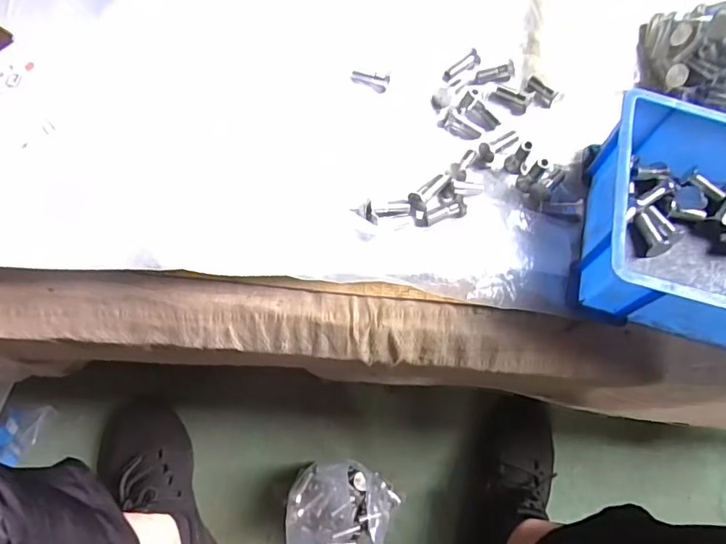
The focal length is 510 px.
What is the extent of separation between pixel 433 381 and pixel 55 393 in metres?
0.481

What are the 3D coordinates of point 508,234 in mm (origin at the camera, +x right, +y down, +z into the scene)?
(114, -29, 398)

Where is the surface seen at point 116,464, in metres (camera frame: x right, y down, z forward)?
(-0.288, 0.224, 0.592)

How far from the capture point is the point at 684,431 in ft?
2.239

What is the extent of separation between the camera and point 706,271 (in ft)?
1.348

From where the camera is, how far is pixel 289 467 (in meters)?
0.642

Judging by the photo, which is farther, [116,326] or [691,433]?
[691,433]

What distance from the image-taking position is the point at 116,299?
0.392 meters

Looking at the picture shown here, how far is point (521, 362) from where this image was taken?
0.415 m

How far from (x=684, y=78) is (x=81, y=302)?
543mm

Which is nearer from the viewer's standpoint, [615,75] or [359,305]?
[359,305]

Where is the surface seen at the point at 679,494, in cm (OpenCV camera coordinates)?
(40.3, 28.3, 64.5)

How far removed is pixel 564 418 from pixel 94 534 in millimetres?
544

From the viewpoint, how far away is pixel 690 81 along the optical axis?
1.469 ft

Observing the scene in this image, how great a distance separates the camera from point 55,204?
39.2 cm

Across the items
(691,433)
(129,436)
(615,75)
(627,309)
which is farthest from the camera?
(691,433)

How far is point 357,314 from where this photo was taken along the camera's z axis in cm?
39.7

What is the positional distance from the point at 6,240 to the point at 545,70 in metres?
0.485

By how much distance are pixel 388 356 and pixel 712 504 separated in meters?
0.531

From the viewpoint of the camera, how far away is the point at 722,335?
14.67 inches

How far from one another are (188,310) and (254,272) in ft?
0.197

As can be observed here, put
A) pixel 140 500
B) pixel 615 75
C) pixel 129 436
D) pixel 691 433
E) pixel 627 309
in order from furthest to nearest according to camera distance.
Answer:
pixel 691 433 → pixel 129 436 → pixel 140 500 → pixel 615 75 → pixel 627 309

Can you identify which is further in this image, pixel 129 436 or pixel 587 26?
pixel 129 436
